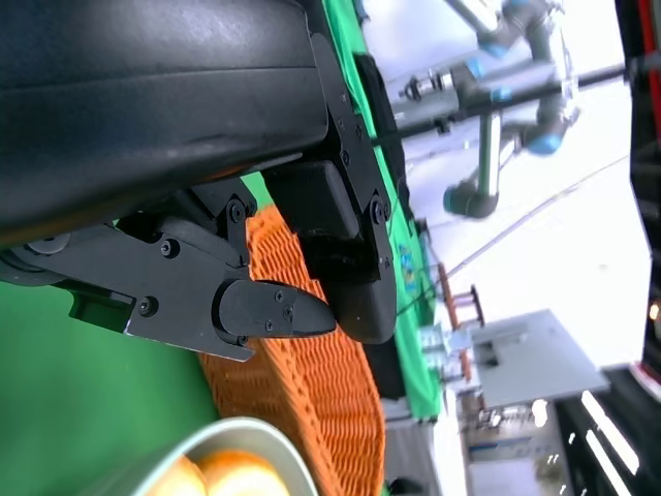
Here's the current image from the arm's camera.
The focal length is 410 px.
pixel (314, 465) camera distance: 0.3 m
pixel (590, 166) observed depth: 1.8 m
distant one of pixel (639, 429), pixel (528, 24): pixel (639, 429)
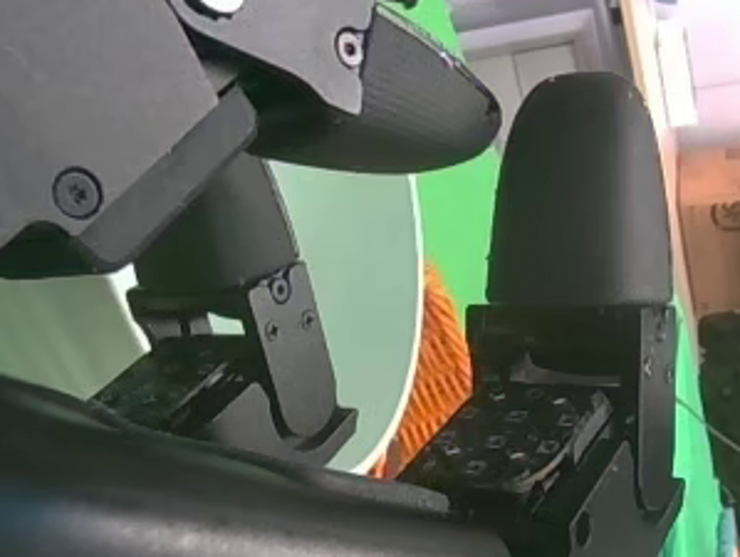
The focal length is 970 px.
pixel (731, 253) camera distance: 2.3 m
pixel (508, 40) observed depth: 2.3 m
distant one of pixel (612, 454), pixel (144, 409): pixel (144, 409)
